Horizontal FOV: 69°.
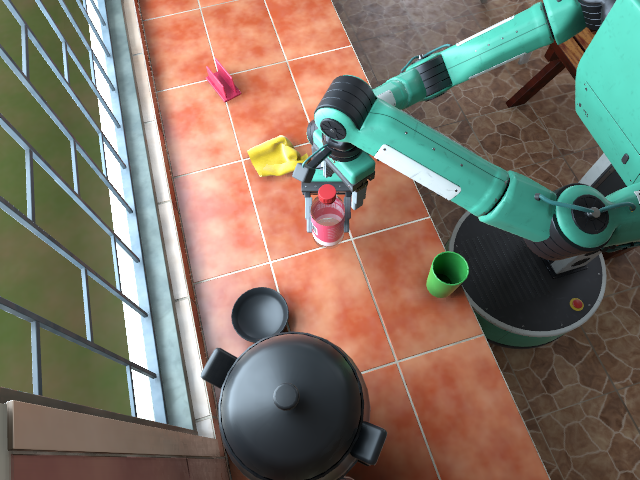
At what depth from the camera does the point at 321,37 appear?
139.6 centimetres

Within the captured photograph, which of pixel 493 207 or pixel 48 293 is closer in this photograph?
pixel 493 207

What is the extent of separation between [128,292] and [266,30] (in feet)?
2.90

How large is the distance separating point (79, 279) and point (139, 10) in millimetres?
1198

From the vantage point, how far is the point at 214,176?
47.01 inches

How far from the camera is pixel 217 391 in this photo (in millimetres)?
968

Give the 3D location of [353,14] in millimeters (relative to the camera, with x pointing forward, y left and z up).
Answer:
(2721, -195, 1311)

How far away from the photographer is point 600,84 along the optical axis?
981mm

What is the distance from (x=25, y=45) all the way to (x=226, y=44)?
0.76 m

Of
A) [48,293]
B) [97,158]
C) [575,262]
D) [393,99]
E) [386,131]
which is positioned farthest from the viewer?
[97,158]

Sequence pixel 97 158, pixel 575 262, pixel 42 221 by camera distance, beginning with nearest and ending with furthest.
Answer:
1. pixel 575 262
2. pixel 42 221
3. pixel 97 158

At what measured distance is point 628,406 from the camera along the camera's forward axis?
1777mm

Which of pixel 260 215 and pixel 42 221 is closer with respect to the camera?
pixel 260 215

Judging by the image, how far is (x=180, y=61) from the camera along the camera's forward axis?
136.8 cm

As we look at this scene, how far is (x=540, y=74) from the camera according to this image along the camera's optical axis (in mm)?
2259

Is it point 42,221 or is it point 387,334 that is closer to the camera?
point 387,334

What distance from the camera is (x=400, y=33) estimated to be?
8.683 ft

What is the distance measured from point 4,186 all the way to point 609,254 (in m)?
2.83

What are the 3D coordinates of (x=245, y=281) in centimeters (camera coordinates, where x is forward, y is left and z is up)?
(107.0, 17.0, -9.5)

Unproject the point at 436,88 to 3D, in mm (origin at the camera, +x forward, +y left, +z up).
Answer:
(1160, -289, 375)

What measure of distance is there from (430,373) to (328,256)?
1.114 ft

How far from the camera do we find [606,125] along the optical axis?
99.9 centimetres

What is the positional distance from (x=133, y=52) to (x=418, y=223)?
3.031ft
